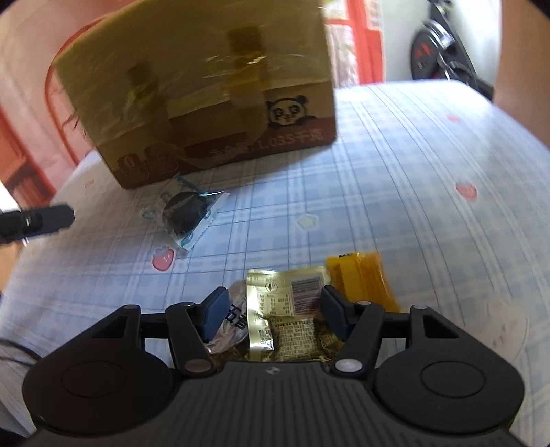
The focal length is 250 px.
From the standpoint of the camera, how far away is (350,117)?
0.320 m

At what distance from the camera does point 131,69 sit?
0.197 metres

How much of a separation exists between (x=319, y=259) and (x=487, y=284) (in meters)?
0.137

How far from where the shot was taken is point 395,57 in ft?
4.001

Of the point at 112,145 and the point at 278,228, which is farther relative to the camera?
the point at 112,145

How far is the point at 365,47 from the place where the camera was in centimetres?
53.2

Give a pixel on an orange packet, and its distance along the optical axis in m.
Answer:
[361,279], 0.148 m

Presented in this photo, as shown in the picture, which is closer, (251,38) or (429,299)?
(429,299)

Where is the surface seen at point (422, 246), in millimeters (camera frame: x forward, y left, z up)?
(175, -117, -14)

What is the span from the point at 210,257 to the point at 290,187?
102 mm

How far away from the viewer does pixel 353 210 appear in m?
0.213

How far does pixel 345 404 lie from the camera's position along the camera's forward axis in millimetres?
42

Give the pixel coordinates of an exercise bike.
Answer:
(440,52)

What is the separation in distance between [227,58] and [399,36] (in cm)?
160.1

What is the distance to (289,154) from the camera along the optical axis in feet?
0.941

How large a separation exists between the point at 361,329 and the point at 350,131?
279 millimetres

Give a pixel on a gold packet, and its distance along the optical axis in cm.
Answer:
[289, 309], 13.5 cm

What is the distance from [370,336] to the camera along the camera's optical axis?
68mm

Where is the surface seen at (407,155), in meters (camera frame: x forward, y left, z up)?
(0.244, -0.148, 0.078)

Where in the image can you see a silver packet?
[237,320]

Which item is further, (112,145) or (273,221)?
(112,145)
